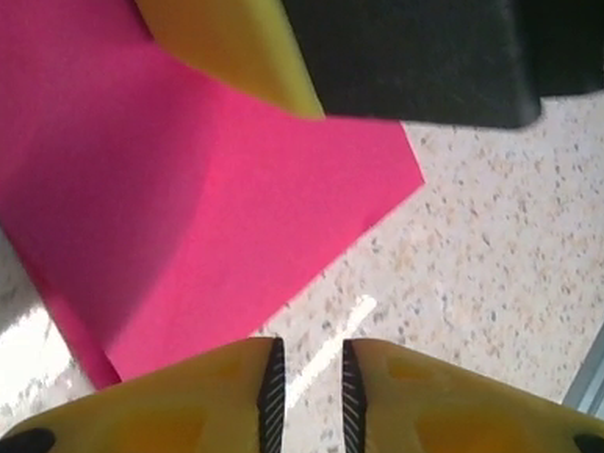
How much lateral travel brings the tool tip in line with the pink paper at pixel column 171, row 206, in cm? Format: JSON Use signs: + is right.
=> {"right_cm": -2.9}
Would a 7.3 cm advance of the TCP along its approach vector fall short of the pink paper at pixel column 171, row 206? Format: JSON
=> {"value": false}
